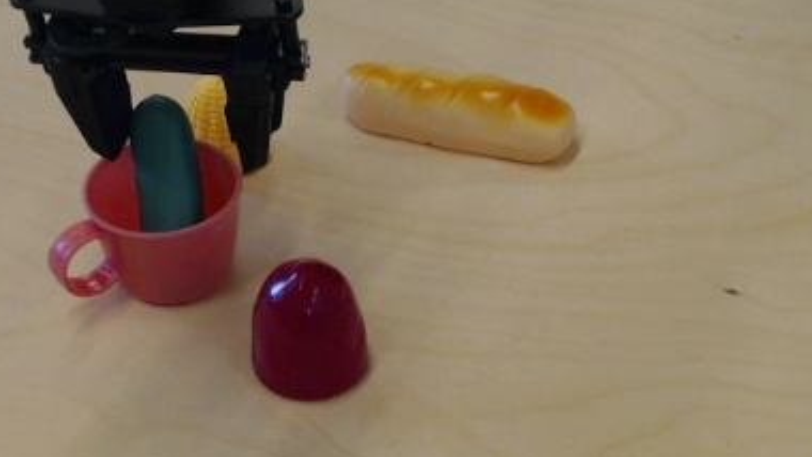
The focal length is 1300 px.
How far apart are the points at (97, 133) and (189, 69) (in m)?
0.048
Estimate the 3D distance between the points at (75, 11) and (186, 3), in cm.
3.9
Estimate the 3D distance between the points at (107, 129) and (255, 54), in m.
0.073
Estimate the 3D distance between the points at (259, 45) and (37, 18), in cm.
8.1
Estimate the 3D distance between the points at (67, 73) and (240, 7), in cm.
6.8
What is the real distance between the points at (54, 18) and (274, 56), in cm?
7.9
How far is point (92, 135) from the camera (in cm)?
48.0
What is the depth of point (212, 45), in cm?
44.6
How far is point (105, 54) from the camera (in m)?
0.455
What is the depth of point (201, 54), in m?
0.445
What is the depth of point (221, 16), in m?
0.427
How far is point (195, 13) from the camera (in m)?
0.429
